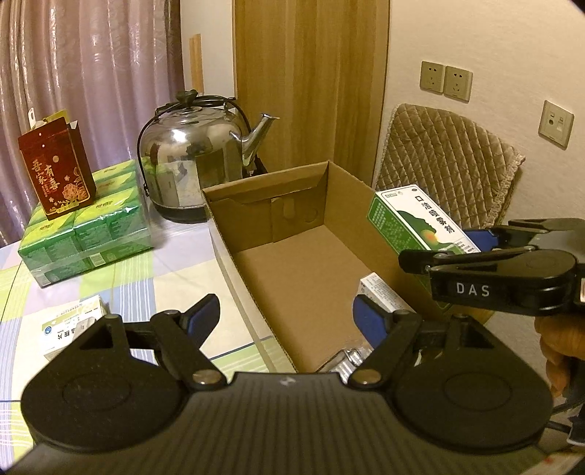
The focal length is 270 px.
> Find the depth of the point at <247, 248>. Use cm.
44.8 cm
> Need depth of the point at <157, 293> from the camera. Use cm.
37.1 cm
> Give me the depth of the point at <494, 217>. Use cm.
50.8 cm
> depth of the point at <453, 169>
Use cm.
59.2 cm
> The point at <85, 196> is less than 70 cm from camera, true?
yes
> I'd like to know which is nearer the camera: the point at <181, 320> or the point at <436, 144>.
the point at <181, 320>
